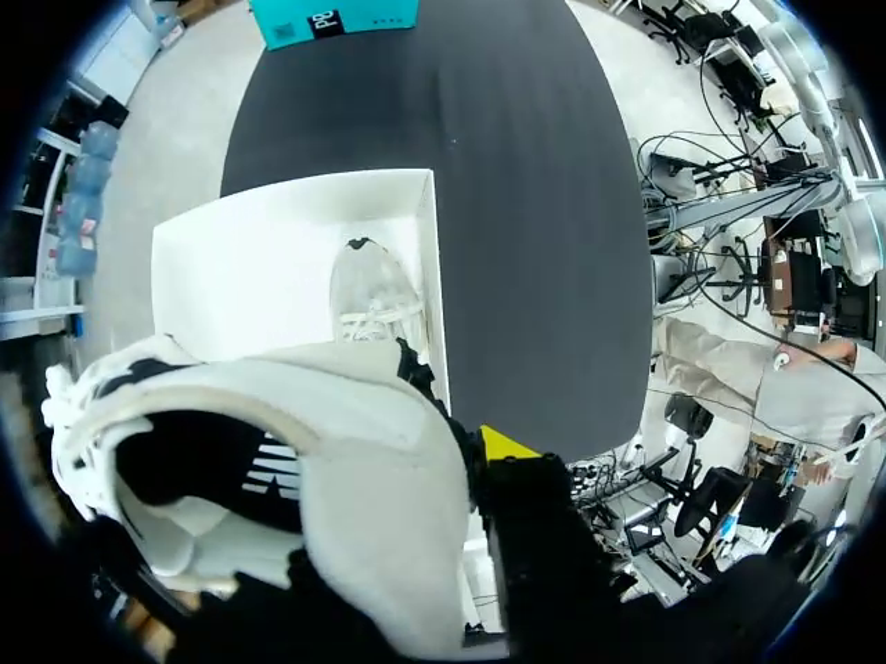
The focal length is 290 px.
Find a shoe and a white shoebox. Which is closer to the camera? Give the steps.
Shoe: pixel (374, 298), depth ~ 28.8 cm
White shoebox: pixel (241, 263), depth ~ 31.8 cm
Compare the depths: 28.8 < 31.8
Closer to the camera: shoe
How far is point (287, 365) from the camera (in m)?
0.079
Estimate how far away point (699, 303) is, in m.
1.019
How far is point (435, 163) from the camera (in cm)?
35.6
